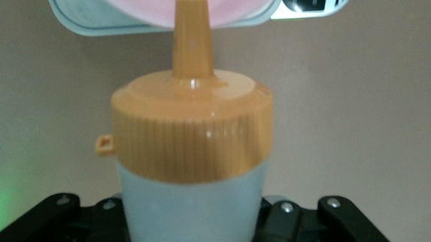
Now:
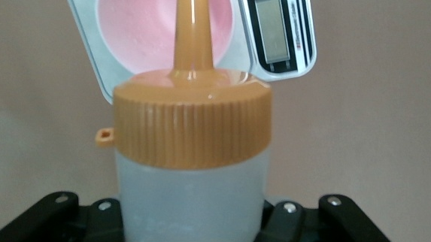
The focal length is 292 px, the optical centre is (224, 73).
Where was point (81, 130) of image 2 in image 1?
[17, 52]
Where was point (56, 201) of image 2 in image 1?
on the gripper
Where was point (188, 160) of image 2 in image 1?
moved
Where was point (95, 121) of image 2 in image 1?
[38, 42]
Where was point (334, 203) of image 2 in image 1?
on the gripper
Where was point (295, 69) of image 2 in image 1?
[321, 7]
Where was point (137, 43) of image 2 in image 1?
out of view
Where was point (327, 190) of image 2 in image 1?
[308, 132]
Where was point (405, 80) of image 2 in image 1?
[425, 32]
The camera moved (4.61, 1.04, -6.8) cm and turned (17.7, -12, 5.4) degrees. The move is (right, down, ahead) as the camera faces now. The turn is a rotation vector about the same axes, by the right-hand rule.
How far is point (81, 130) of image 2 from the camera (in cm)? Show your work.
Same point in image 1: (17, 52)
Lens distortion: small
With the camera's turn undone = (17, 52) rotated by (-17.7, 12, -5.4) degrees = (96, 157)
Shift in y = 157 - 130 = 27 px
Pixels from centre = 157 - 73 = 84 px
Depth = (focal length * move down - pixels from centre * move ahead) / shift = (292 * 1.04 - 84 * (-6.8)) / 27 = (303.68 - (-571.2)) / 27 = 874.88 / 27 = 32.4 cm
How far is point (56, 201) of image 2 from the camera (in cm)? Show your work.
Same point in image 1: it moves with the camera, so can't triangulate
Depth ~ 10.4 cm
